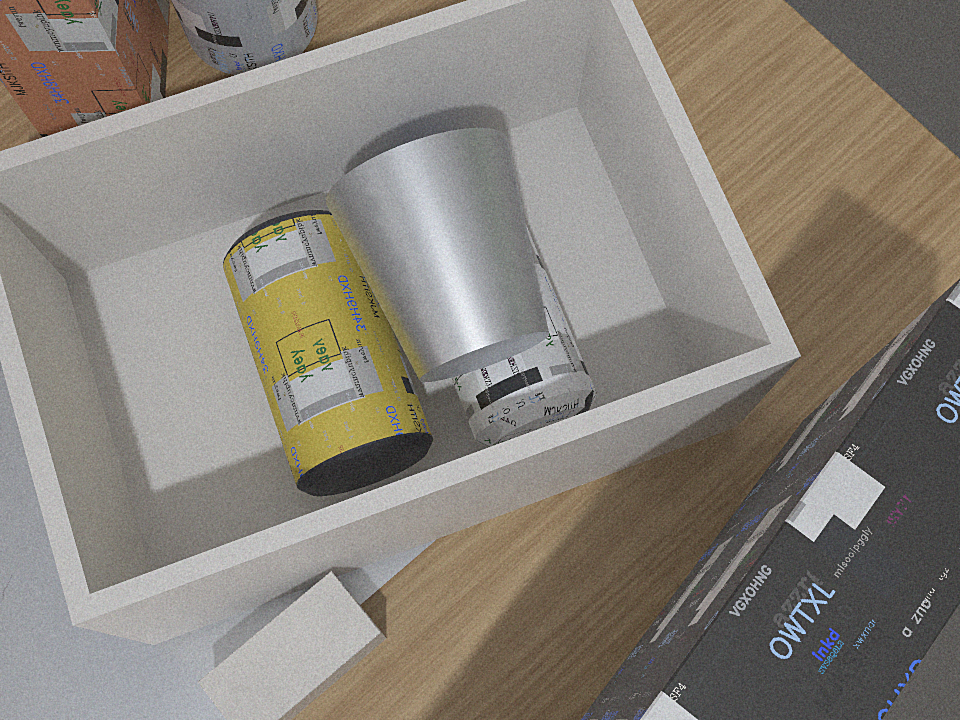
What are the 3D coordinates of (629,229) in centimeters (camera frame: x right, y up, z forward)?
(7.8, 6.8, 62.1)

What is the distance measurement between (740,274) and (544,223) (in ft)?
0.510

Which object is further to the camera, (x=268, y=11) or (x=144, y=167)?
(x=268, y=11)

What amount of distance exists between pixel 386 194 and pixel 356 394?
0.311 ft

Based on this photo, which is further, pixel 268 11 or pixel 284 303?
pixel 268 11

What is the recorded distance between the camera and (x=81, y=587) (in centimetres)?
45.0

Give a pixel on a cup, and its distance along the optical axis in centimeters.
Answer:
(445, 249), 47.8 centimeters

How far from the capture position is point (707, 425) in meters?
0.556

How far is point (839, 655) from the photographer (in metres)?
0.362

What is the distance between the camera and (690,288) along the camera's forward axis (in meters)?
0.558

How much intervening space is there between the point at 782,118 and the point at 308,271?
0.276 metres

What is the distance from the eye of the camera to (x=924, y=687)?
1.448m

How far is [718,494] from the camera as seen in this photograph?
0.584 m

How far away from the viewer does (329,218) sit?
55.9 cm

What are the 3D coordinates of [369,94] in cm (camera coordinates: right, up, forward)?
(-5.1, 12.2, 55.1)

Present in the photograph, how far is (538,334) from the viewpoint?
49.8 centimetres

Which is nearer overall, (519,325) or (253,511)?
(519,325)

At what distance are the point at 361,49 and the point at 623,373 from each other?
8.03 inches
